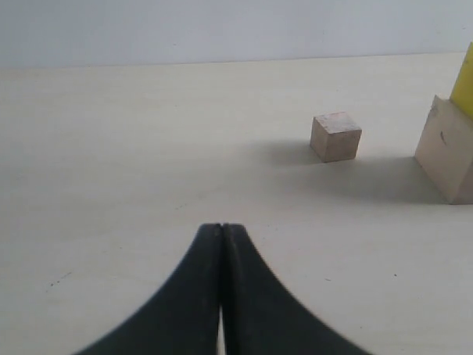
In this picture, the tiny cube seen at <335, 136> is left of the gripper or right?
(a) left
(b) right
b
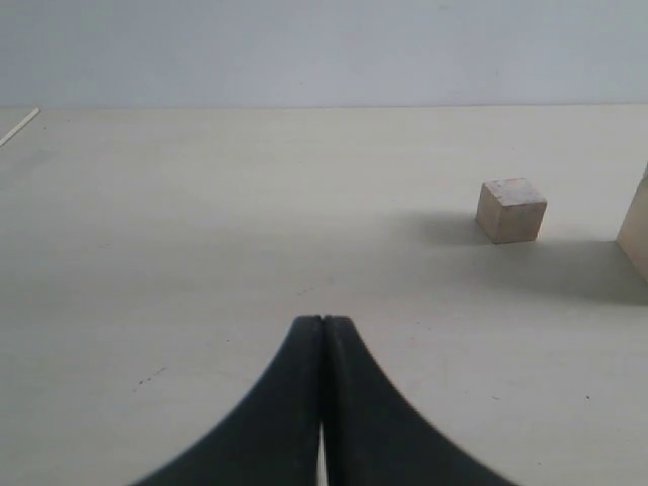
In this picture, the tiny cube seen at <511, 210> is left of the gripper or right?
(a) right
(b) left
a
